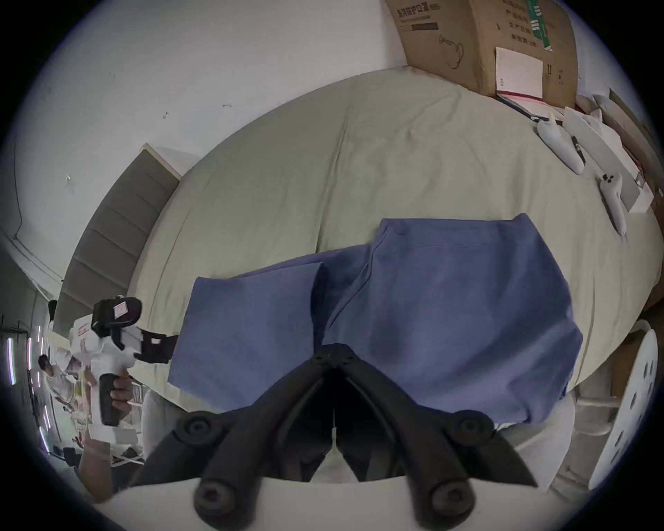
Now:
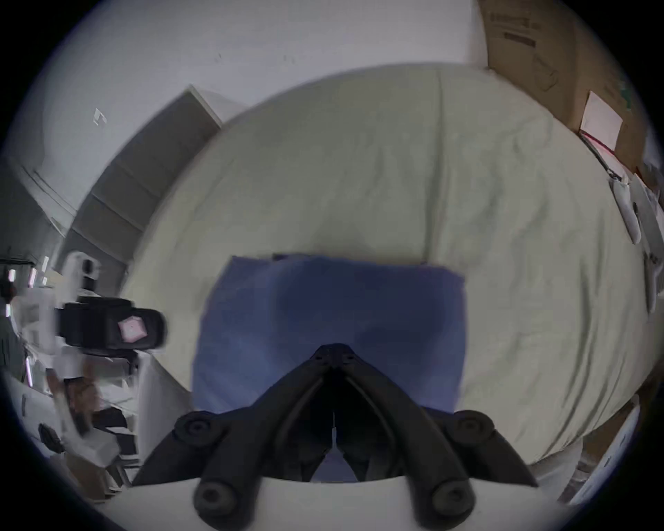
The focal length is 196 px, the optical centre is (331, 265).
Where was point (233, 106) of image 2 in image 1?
[188, 159]
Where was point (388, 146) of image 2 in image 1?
[294, 175]
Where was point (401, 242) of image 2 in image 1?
[295, 252]
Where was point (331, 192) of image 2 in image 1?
[253, 226]
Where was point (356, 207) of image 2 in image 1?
[268, 234]
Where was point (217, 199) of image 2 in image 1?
[181, 249]
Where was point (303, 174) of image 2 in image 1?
[236, 216]
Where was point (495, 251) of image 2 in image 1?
[372, 236]
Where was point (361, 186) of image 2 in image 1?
[272, 216]
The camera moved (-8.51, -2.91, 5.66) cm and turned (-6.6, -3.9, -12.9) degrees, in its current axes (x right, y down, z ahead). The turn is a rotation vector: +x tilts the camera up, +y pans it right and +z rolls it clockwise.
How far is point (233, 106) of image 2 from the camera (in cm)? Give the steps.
In image 1: (188, 159)
Lens distortion: too large to triangulate
Estimated depth ≈ 80.4 cm
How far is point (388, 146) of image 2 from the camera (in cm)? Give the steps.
In image 1: (294, 175)
Lens distortion: too large to triangulate
Estimated depth ≈ 24.3 cm
